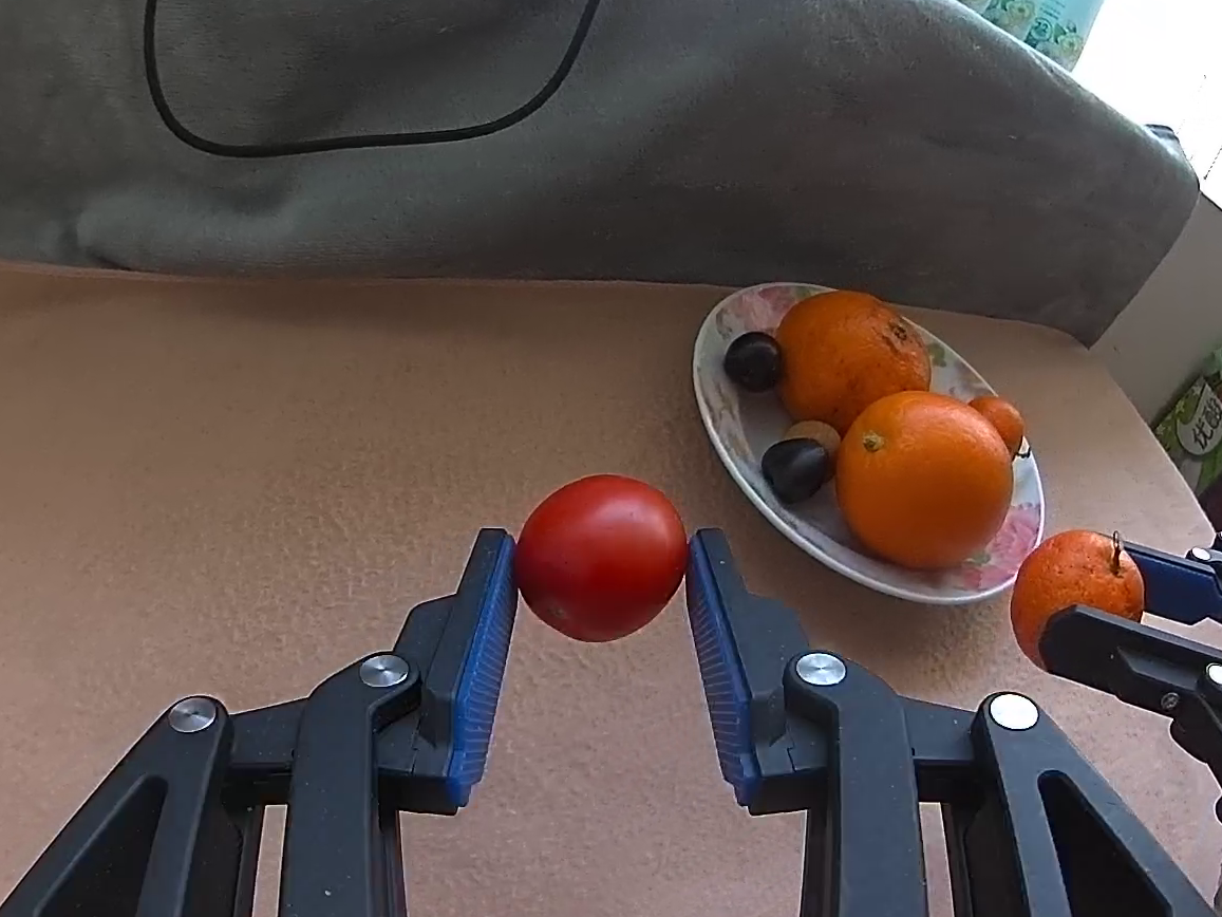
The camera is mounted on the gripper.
depth check: moving the floral plate at pixel <985, 577> to the red tomato at pixel <602, 558>, does it go closer to the camera or farther from it?
Answer: closer
Which horizontal direction must the floral plate at pixel <985, 577> itself travel to be centred in the picture?
Answer: left
Which horizontal direction in the frame leads the red tomato at pixel <602, 558> to the floral plate at pixel <985, 577>?
Answer: right
Is the red tomato at pixel <602, 558> narrow enough for the robot's fingers, which open to 0.01 meters? Reply YES or NO.
Answer: NO
